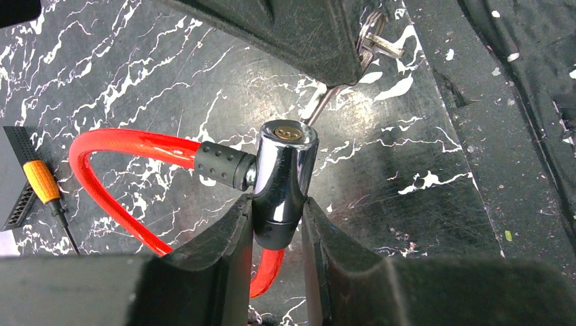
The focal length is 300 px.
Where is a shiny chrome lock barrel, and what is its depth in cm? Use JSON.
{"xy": [289, 138], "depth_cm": 11.3}
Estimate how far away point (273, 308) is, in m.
0.262
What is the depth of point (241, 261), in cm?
9.0
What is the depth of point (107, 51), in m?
0.333
